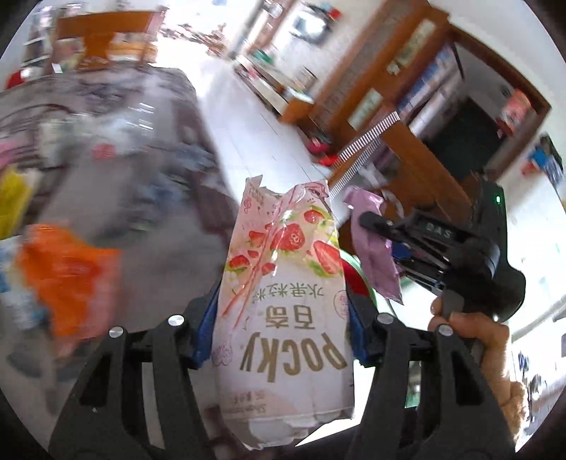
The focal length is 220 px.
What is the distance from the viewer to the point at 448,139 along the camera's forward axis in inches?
101.93

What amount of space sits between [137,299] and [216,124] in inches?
75.64

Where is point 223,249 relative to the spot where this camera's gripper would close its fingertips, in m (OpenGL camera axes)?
(-0.064, 0.005, -0.103)

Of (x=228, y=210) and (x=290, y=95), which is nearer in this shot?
(x=228, y=210)

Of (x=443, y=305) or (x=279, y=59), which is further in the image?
(x=279, y=59)

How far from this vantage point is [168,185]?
0.248 meters

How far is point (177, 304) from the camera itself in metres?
0.175

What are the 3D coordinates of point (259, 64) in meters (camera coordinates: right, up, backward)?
(-0.343, 2.398, -2.669)

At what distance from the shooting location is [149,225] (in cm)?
20.5

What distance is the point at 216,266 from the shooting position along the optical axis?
217mm

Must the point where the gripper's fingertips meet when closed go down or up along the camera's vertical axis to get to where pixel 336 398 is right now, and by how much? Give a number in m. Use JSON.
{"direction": "down", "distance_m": 0.029}

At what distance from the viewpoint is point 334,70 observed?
2.011 m

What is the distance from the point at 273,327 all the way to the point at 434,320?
140mm

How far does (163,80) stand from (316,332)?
2.055 feet

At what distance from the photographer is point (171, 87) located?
1.343ft

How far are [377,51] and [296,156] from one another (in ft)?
4.849

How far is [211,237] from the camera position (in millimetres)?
236

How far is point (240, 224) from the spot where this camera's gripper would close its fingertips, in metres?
0.042

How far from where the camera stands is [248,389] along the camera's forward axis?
61 millimetres

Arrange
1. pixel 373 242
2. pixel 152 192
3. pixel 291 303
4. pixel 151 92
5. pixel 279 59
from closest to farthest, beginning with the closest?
1. pixel 291 303
2. pixel 373 242
3. pixel 152 192
4. pixel 151 92
5. pixel 279 59

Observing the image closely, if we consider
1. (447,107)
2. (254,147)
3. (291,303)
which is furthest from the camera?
(447,107)

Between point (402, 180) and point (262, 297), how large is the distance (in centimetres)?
55.9

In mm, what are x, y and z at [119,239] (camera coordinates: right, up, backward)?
(-167, -17, -179)

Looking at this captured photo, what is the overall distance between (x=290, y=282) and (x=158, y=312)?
0.470 ft

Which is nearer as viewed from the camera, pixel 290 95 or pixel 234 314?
pixel 234 314

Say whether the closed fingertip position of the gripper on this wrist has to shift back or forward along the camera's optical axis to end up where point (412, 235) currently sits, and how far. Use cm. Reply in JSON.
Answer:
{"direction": "forward", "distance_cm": 2.2}

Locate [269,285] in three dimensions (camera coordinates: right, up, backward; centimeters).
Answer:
(-0.5, -2.8, -9.3)
